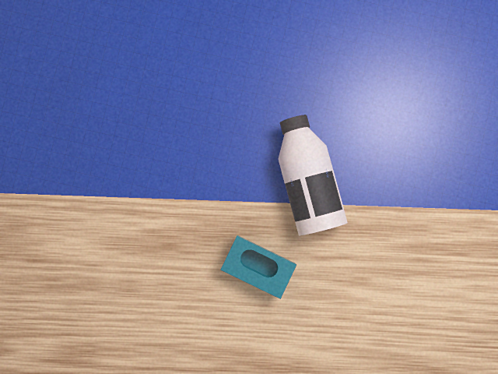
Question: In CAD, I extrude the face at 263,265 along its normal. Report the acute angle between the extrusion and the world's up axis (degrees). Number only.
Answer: 0

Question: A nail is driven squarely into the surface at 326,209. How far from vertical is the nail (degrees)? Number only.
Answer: 12

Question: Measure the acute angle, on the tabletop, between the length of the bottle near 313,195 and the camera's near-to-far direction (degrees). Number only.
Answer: 13

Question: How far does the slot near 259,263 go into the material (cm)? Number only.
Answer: 2.4

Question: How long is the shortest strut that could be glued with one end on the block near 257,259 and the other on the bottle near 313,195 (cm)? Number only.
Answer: 2.8

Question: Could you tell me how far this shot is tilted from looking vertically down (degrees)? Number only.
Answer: 3

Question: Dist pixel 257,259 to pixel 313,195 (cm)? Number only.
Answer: 9.9

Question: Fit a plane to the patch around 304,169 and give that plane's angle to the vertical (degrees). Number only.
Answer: 78

